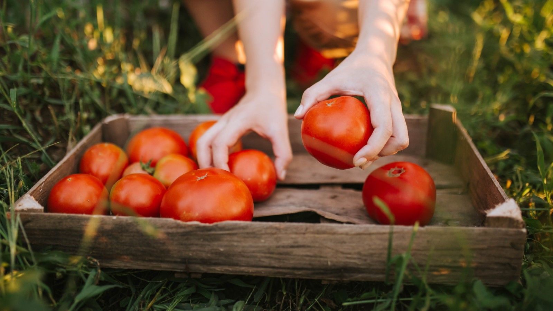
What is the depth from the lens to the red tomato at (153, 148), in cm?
79.9
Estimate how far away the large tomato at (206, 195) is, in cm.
65.6
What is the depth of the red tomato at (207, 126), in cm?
81.4
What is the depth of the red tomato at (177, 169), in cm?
75.5
